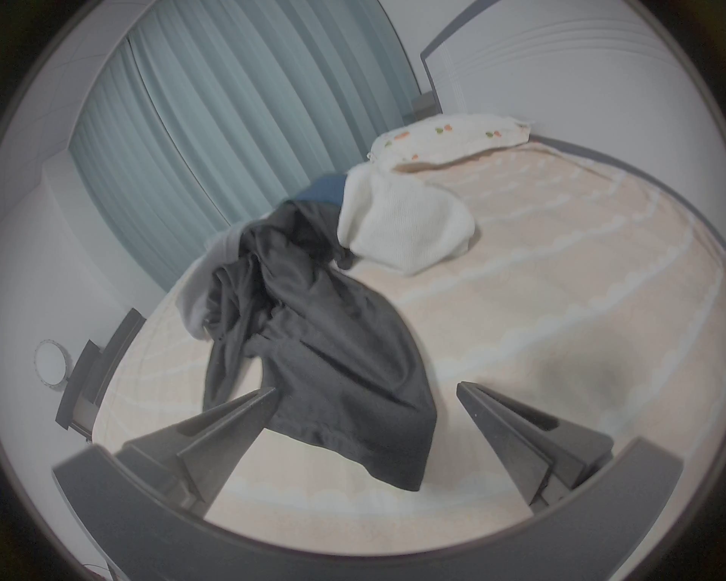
Query: what's the real distance the point at [400, 306] to the point at [207, 139]
I need it in cm.
Result: 175 centimeters.
Query: The point at [519, 322] and the point at [207, 139]: which of them is farther from the lens?
Result: The point at [207, 139].
Query: Is the camera closer to the point at [357, 443] than to the point at [396, 343]?
Result: Yes.
Query: Looking at this photo, what's the depth of the point at [483, 367]? I need it in cm.
Result: 11 centimeters.
Query: What distance separates the point at [347, 386] from the camera? I need it in cm.
Result: 13 centimeters.
Query: What's the distance from my viewpoint to the point at [400, 306]? I need it in cm.
Result: 18 centimeters.
